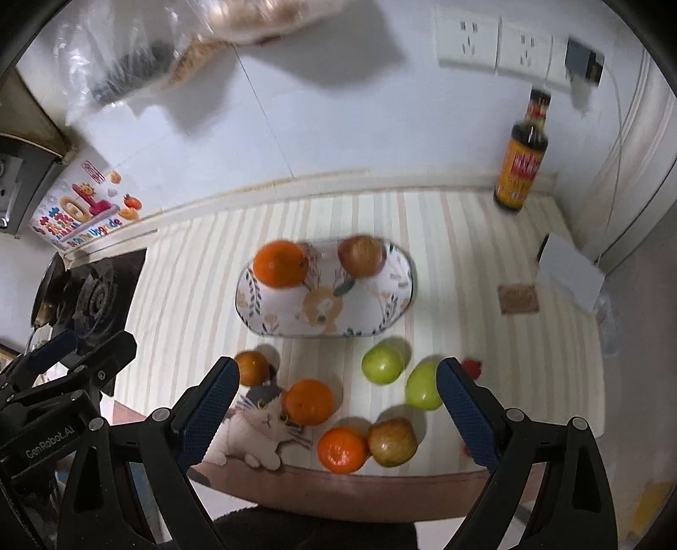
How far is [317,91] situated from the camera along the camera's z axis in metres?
0.295

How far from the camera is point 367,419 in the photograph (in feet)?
1.030

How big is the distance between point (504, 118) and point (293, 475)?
2.054ft

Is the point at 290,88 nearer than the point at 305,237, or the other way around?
the point at 290,88

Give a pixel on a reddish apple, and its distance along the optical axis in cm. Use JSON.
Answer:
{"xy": [360, 256], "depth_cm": 34.2}

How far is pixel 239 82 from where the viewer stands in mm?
271

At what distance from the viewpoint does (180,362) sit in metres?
0.403

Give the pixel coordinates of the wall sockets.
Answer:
[495, 42]

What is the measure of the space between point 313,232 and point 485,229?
305 mm

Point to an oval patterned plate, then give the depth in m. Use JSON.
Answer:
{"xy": [397, 296], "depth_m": 0.361}

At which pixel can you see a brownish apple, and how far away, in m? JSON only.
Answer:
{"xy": [392, 441], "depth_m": 0.252}

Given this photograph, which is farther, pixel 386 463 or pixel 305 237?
pixel 305 237

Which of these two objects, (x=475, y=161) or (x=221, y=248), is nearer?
(x=475, y=161)

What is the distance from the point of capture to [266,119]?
34.0 centimetres

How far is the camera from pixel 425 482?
25.9cm

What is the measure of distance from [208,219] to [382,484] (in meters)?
0.611

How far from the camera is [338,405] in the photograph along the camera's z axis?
1.081ft

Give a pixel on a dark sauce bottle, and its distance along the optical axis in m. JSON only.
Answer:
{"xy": [521, 165], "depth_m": 0.296}

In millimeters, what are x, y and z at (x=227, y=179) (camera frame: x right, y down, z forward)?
(-220, -217, 462)

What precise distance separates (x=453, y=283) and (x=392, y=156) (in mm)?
237

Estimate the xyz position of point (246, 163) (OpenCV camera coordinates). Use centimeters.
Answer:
(-16.7, -22.9, 42.7)

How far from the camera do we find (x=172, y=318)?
1.466 ft
